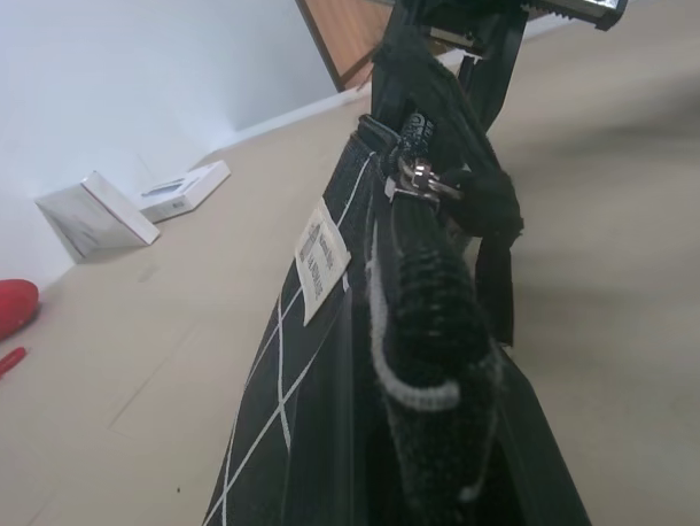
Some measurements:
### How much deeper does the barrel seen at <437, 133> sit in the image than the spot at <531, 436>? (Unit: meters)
No barrel in view, so I can't say.

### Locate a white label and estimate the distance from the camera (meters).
<321, 248>, 0.129 meters

